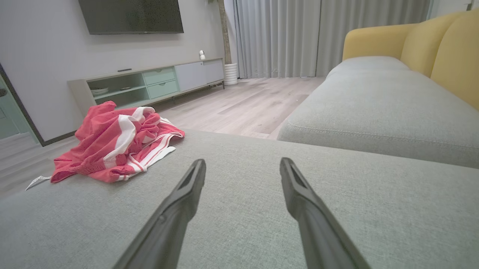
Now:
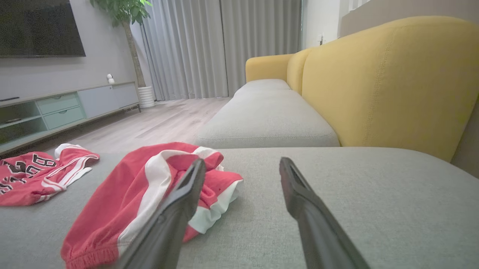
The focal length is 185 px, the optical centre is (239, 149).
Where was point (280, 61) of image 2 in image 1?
[395, 33]
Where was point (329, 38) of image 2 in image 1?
out of view
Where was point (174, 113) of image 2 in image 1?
[255, 92]
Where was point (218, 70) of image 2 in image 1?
[308, 45]
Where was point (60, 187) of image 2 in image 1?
[141, 168]
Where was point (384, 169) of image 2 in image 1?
out of view
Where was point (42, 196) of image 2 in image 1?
[120, 176]
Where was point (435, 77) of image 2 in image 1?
out of view
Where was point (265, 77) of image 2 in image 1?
[370, 54]
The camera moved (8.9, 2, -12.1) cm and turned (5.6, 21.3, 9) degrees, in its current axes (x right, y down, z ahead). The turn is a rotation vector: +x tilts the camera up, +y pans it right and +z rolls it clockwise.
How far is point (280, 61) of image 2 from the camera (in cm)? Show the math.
Match in image 1: (395, 33)
Lens distortion: too large to triangulate
Depth ≈ 266.7 cm
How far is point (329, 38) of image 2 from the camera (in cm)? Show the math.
Match in image 1: out of view, so can't triangulate
Depth ≈ 178.1 cm
